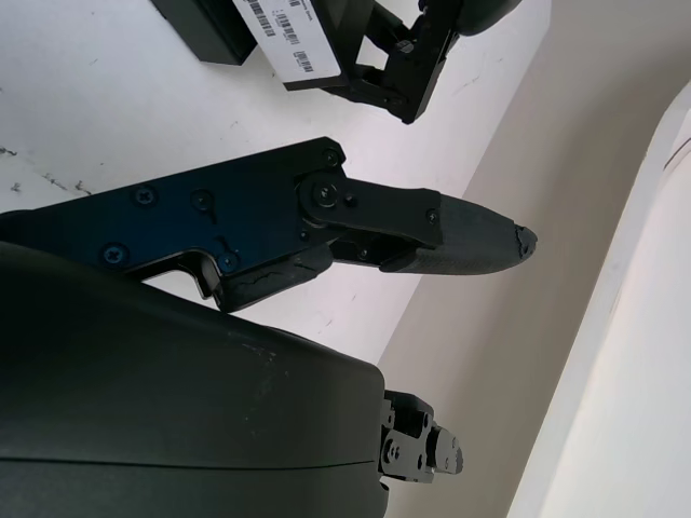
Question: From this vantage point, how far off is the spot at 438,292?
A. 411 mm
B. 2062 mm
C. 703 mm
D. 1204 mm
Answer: C.

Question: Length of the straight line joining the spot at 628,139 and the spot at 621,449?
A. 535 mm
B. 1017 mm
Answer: A.

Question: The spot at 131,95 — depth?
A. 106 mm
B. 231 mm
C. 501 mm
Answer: B.

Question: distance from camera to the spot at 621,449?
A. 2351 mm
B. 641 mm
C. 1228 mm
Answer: B.

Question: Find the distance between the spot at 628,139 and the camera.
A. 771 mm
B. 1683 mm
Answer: A.

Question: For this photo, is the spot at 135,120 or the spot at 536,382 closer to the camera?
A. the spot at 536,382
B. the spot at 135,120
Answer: B.

